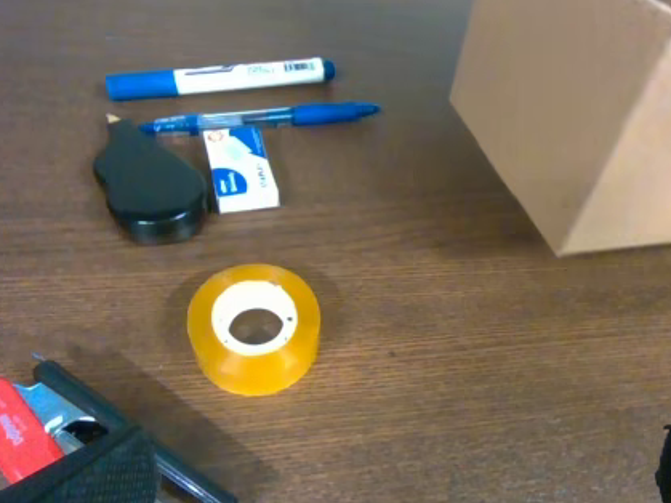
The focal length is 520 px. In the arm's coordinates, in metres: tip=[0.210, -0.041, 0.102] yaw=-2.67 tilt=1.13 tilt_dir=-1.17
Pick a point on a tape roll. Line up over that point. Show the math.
Tape roll: pixel (255, 369)
Spot straight below the gripper: below the image
Gap right in the image ≈ -0.046 m
Gap up in the image ≈ 0.063 m
Image right, in the arm's axes = (cos(yaw), sin(yaw)) = (cos(-2.67), sin(-2.67)) = (-0.891, -0.454)
Image up, in the arm's axes = (-sin(yaw), cos(yaw)) = (0.454, -0.891)
Move = gap right × image right + gap up × image up = -0.046 × (-0.891, -0.454) + 0.063 × (0.454, -0.891) = (0.070, -0.035) m
New position = tip + move = (0.210, -0.041) + (0.070, -0.035) = (0.280, -0.076) m
Distance to move = √(0.070² + (-0.035)²) = 0.078 m
Already lined up (within 0.02 m)? 0.078 ≥ 0.02, so no
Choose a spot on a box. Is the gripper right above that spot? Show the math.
Box: pixel (244, 185)
Spot straight below the gripper: below the image
Gap right in the image ≈ -0.072 m
Gap up in the image ≈ 0.166 m
Image right, in the arm's axes = (cos(yaw), sin(yaw)) = (cos(-2.67), sin(-2.67)) = (-0.891, -0.454)
Image up, in the arm's axes = (-sin(yaw), cos(yaw)) = (0.454, -0.891)
Move = gap right × image right + gap up × image up = -0.072 × (-0.891, -0.454) + 0.166 × (0.454, -0.891) = (0.140, -0.115) m
New position = tip + move = (0.210, -0.041) + (0.140, -0.115) = (0.350, -0.156) m
Distance to move = √(0.140² + (-0.115)²) = 0.181 m
Lined up (within 0.02 m)? 0.181 ≥ 0.02, so no
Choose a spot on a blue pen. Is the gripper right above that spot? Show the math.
Blue pen: pixel (311, 114)
Spot straight below the gripper: below the image
Gap right in the image ≈ -0.048 m
Gap up in the image ≈ 0.239 m
Image right, in the arm's axes = (cos(yaw), sin(yaw)) = (cos(-2.67), sin(-2.67)) = (-0.891, -0.454)
Image up, in the arm's axes = (-sin(yaw), cos(yaw)) = (0.454, -0.891)
Move = gap right × image right + gap up × image up = -0.048 × (-0.891, -0.454) + 0.239 × (0.454, -0.891) = (0.151, -0.191) m
New position = tip + move = (0.210, -0.041) + (0.151, -0.191) = (0.361, -0.232) m
Distance to move = √(0.151² + (-0.191)²) = 0.243 m
Lined up (within 0.02 m)? 0.243 ≥ 0.02, so no
